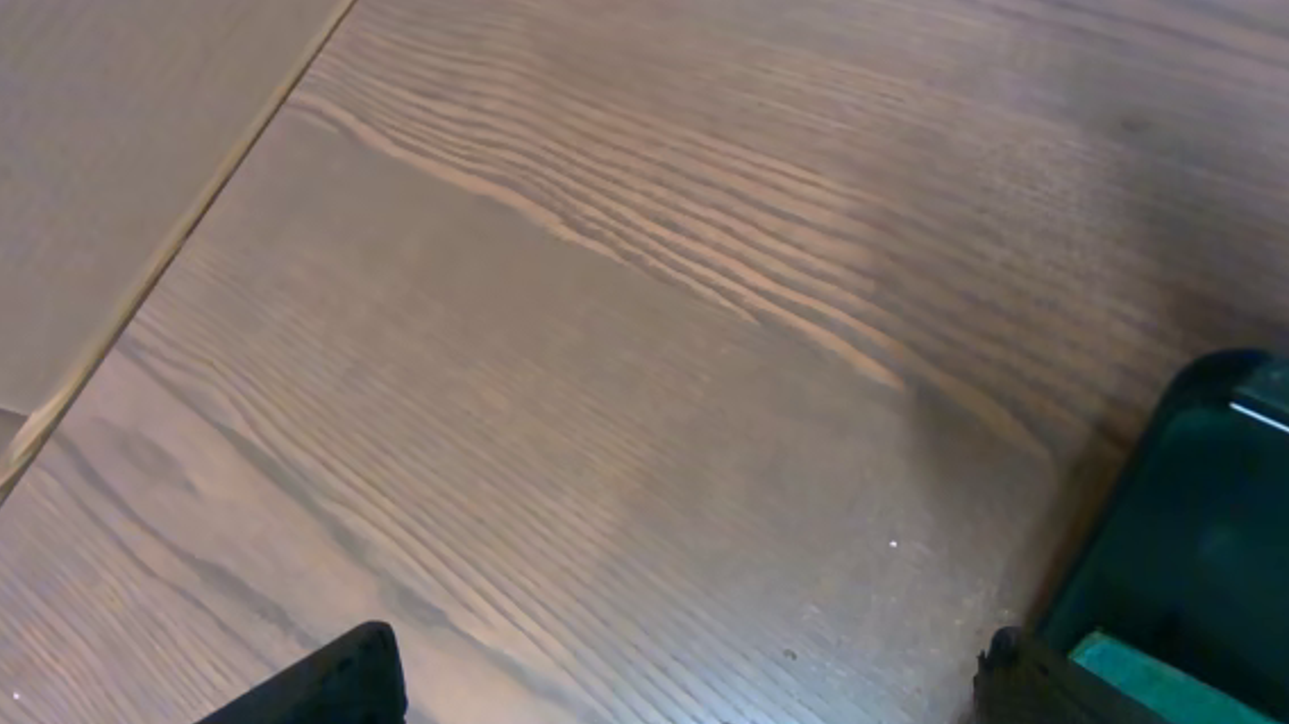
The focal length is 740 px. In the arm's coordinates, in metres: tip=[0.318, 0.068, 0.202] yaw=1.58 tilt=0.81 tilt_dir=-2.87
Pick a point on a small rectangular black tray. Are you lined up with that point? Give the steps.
Small rectangular black tray: pixel (1228, 518)
Spot straight below the gripper: (831, 657)
Error right in the picture ≈ 0.142 m
Error up in the picture ≈ 0.048 m
Picture right, in the arm's axes = (cos(yaw), sin(yaw)) = (cos(1.58), sin(1.58)) = (-0.009, 1.000)
Picture up, in the arm's axes = (-sin(yaw), cos(yaw)) = (-1.000, -0.009)
Move = error right * picture right + error up * picture up = 0.142 * (-0.009, 1.000) + 0.048 * (-1.000, -0.009) = (-0.049, 0.142) m
Goal = tip + move = (0.318, 0.068) + (-0.049, 0.142) = (0.269, 0.210) m
Distance to move = sqrt((-0.049)^2 + 0.142^2) = 0.150 m
Lined up (within 0.02 m)? 0.150 >= 0.02, so no
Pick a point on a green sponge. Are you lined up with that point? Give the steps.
Green sponge: pixel (1199, 700)
Spot straight below the gripper: (831, 657)
Error right in the picture ≈ 0.114 m
Error up in the picture ≈ -0.011 m
Picture right, in the arm's axes = (cos(yaw), sin(yaw)) = (cos(1.58), sin(1.58)) = (-0.009, 1.000)
Picture up, in the arm's axes = (-sin(yaw), cos(yaw)) = (-1.000, -0.009)
Move = error right * picture right + error up * picture up = 0.114 * (-0.009, 1.000) + (-0.011) * (-1.000, -0.009) = (0.010, 0.114) m
Goal = tip + move = (0.318, 0.068) + (0.010, 0.114) = (0.328, 0.182) m
Distance to move = sqrt(0.010^2 + 0.114^2) = 0.114 m
Lined up (within 0.02 m)? 0.114 >= 0.02, so no
